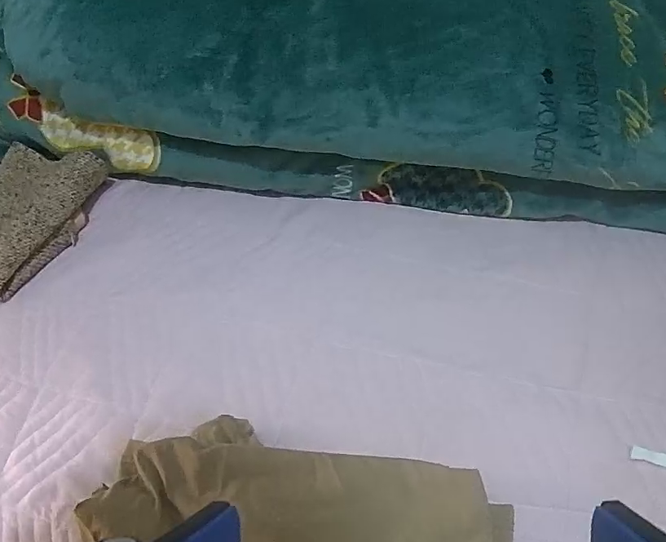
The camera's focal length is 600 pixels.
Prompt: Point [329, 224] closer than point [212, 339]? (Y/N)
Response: N

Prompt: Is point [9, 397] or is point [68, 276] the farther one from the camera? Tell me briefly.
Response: Point [68, 276] is further away.

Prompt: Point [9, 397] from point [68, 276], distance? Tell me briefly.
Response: That's roughly 17.5cm.

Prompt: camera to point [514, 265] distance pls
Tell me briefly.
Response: It's about 66.1cm away.

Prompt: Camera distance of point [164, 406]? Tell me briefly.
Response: Its depth is about 56.4cm.

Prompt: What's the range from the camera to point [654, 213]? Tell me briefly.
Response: It's 66.8cm away.

